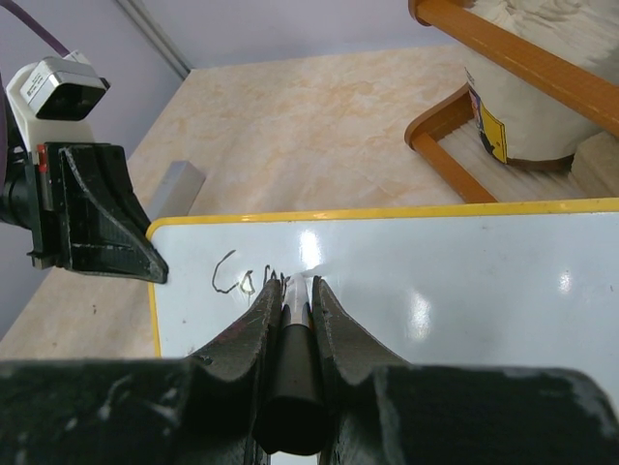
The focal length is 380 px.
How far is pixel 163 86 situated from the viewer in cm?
83.9

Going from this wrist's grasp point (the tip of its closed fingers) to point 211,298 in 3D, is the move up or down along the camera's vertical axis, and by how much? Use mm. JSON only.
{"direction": "down", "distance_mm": 26}

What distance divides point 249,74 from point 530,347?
0.679m

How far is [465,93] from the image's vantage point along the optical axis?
403mm

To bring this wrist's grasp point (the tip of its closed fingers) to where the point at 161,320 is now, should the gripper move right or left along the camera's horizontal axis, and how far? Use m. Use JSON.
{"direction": "left", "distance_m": 0.116}

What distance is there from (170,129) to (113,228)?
1.636 ft

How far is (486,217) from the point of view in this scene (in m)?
0.176

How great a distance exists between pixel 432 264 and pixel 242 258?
0.413 feet

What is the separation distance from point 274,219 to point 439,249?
102 millimetres

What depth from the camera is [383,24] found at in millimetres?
554

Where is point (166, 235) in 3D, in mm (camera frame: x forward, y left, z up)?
(294, 111, 0)

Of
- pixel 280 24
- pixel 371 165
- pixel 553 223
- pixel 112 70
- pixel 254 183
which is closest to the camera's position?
pixel 553 223

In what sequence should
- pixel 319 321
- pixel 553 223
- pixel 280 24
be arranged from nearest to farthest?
pixel 319 321 < pixel 553 223 < pixel 280 24

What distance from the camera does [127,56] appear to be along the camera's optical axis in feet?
2.501

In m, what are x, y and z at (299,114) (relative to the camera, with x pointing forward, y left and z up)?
(0.581, 0.015, 0.185)

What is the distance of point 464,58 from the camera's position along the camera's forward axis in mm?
318

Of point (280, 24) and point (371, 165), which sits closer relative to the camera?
point (371, 165)

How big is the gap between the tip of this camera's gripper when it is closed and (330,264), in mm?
76

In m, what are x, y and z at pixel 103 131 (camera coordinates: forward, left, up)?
(0.752, 0.411, 0.209)

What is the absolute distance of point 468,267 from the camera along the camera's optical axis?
0.184 meters

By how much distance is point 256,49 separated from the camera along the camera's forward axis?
2.365 ft

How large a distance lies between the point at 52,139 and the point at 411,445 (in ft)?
1.124

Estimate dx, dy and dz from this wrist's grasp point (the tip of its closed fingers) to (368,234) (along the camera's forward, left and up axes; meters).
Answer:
(0.059, -0.036, 0.021)

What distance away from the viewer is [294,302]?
132mm

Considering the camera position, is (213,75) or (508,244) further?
(213,75)

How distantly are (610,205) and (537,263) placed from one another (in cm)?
3.6
